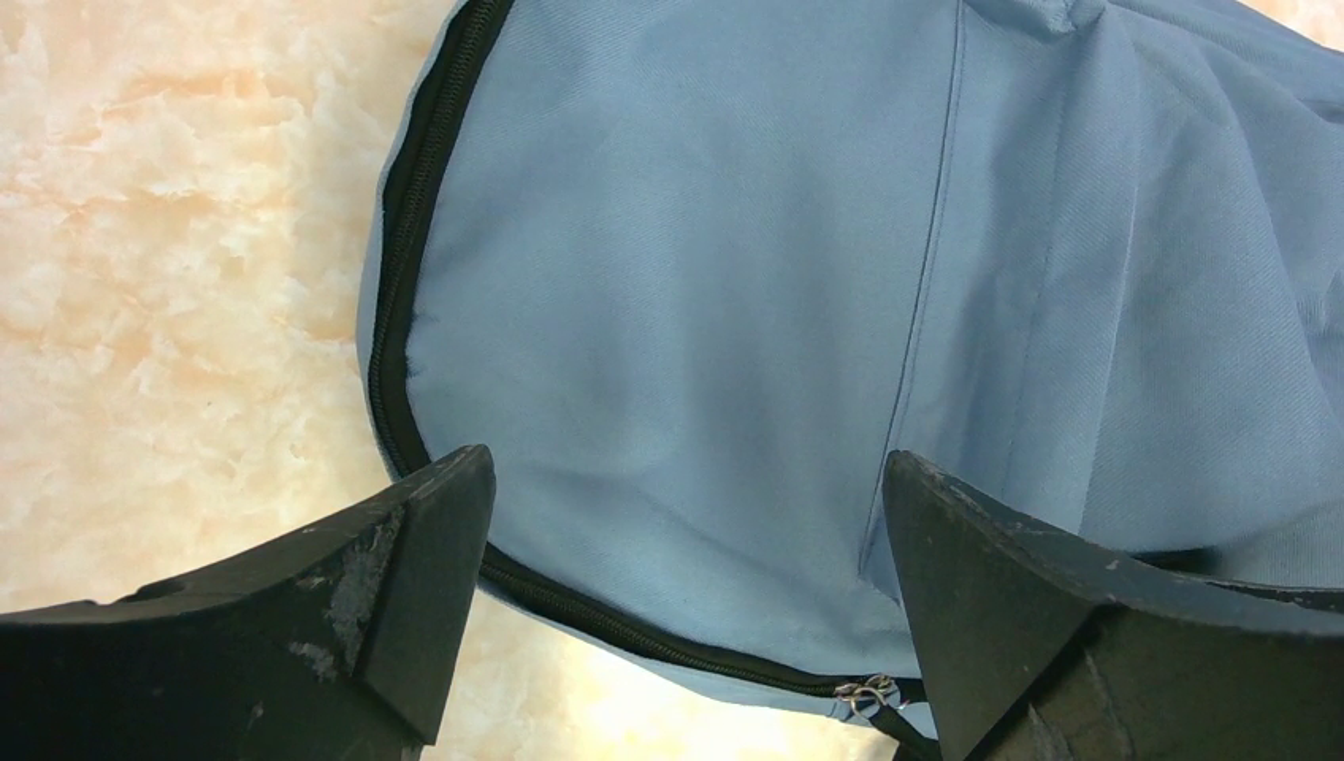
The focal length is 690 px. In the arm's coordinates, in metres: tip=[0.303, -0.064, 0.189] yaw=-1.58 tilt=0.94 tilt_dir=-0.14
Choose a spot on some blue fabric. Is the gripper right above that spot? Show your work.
Blue fabric: pixel (714, 270)
Going straight down, the gripper lands at: (635, 451)
Offset right in the image ≈ 0.026 m
Offset up in the image ≈ 0.064 m
Image right, in the arm's axes = (cos(yaw), sin(yaw)) = (cos(-1.58), sin(-1.58)) = (-0.009, -1.000)
Image up, in the arm's axes = (-sin(yaw), cos(yaw)) = (1.000, -0.009)
Move = offset right × image right + offset up × image up = 0.026 × (-0.009, -1.000) + 0.064 × (1.000, -0.009) = (0.064, -0.027) m
Target = tip + move = (0.303, -0.064) + (0.064, -0.027) = (0.367, -0.091) m
Length of the move = √(0.064² + (-0.027)²) = 0.069 m
Lined up (within 0.02 m)? 0.069 ≥ 0.02, so no
